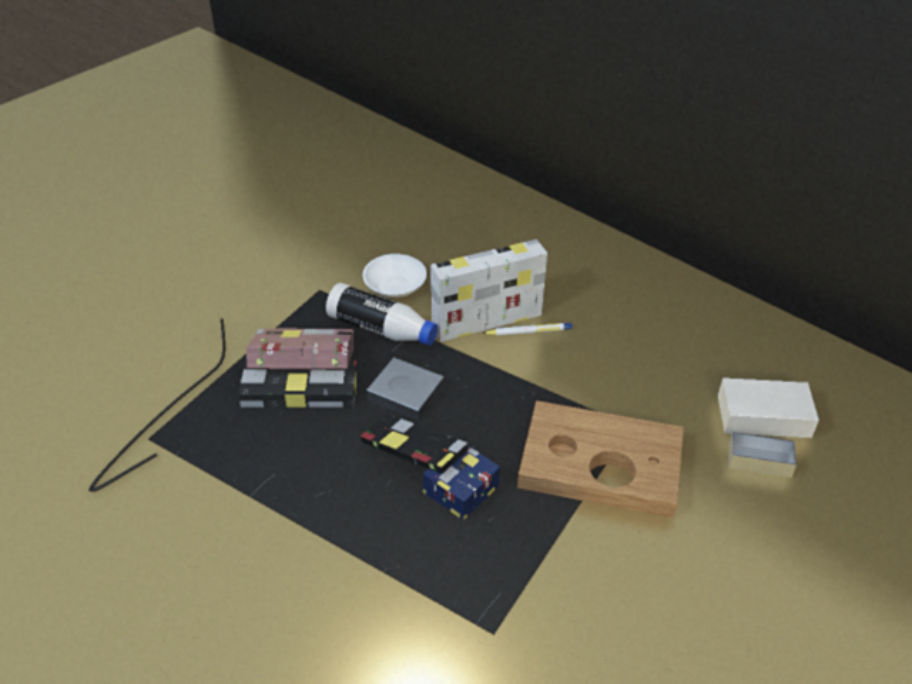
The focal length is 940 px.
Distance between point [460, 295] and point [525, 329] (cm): 10.9 centimetres
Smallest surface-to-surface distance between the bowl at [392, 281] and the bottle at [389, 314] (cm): 1.7 centimetres
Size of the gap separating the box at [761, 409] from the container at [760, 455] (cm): 1.7 centimetres
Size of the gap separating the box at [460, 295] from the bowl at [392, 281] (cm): 5.6 centimetres
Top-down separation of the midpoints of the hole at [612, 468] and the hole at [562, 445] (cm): 6.3 centimetres
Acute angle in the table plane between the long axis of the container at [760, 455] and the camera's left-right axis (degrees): 11°
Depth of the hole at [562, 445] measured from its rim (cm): 1.5 centimetres
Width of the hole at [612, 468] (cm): 5.3 centimetres
